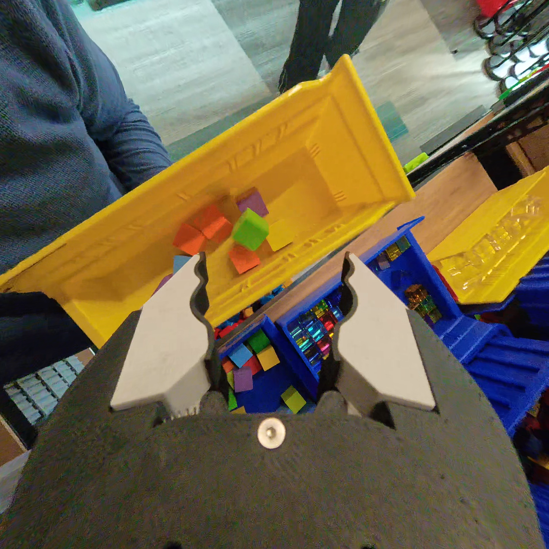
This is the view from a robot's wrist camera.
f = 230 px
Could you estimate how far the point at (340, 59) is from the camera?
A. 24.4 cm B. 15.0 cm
B
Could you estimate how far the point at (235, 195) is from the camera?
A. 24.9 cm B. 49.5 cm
A
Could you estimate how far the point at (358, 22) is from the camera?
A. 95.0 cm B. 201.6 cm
A
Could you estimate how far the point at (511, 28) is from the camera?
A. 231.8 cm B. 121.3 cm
A
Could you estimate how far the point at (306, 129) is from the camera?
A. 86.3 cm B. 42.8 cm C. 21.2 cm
C
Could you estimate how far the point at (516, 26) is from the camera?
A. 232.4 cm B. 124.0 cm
A
